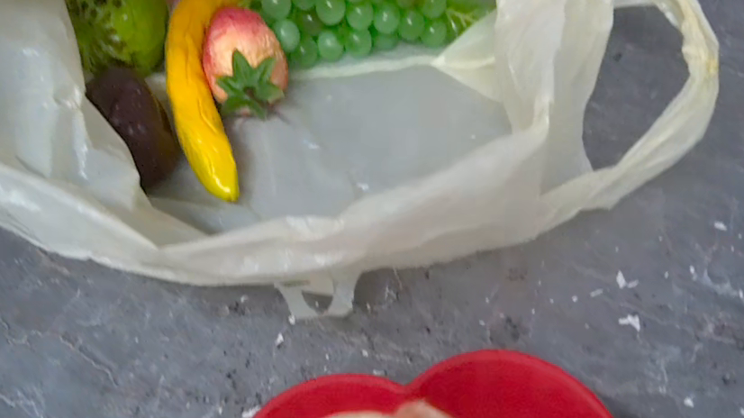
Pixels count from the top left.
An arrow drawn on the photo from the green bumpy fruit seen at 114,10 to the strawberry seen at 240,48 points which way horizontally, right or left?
right
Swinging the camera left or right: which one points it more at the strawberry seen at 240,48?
left
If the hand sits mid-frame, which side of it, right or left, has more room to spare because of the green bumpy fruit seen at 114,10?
right
